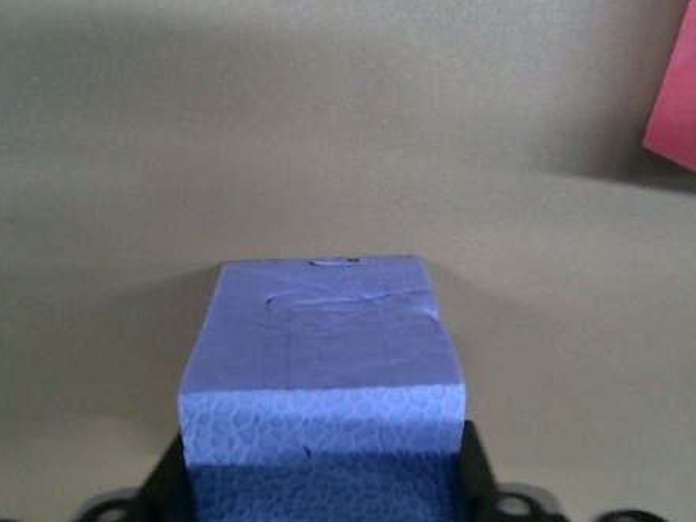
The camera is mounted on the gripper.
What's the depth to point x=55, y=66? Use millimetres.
Approx. 149 mm
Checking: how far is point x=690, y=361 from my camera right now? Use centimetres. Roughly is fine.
Approx. 20 cm
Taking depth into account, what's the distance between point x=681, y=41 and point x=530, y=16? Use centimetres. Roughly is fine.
Approx. 4 cm
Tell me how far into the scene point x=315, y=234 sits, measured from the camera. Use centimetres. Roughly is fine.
Approx. 17 cm
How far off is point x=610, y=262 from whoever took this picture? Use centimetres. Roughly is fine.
Approx. 18 cm
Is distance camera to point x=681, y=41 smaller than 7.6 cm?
Nope
